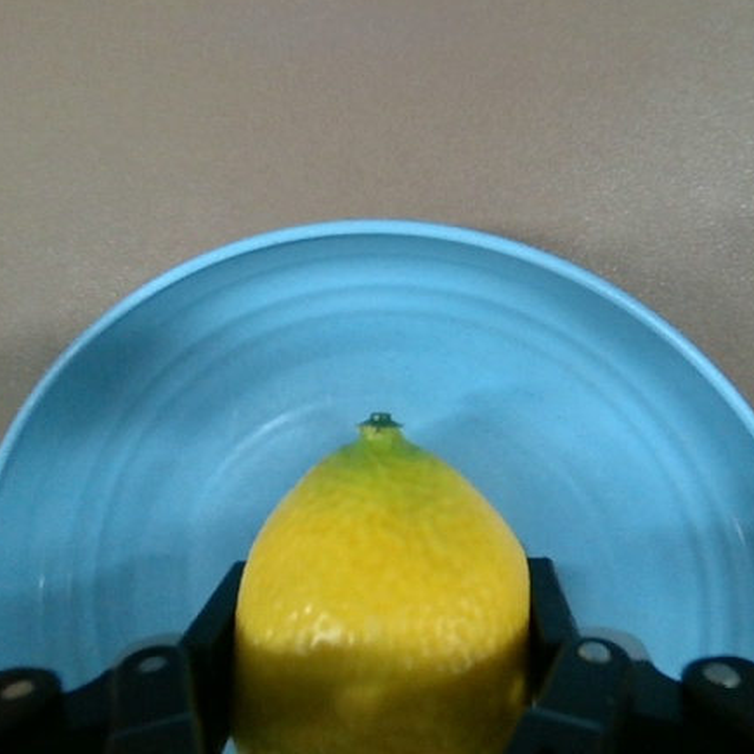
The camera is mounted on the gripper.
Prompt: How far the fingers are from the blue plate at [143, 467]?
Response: 69 mm

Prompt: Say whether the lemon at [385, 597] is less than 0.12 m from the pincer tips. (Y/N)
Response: Y

